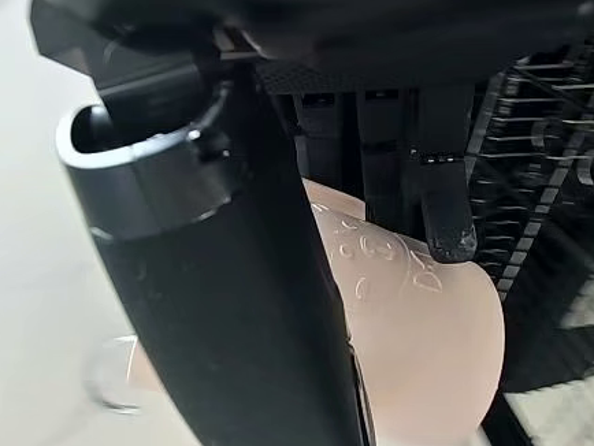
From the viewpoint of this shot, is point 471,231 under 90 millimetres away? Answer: no
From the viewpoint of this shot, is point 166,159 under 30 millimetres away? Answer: no
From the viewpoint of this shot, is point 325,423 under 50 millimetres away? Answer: no
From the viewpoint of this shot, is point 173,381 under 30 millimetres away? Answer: no
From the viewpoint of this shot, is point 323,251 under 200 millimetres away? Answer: yes
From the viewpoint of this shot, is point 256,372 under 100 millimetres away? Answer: yes
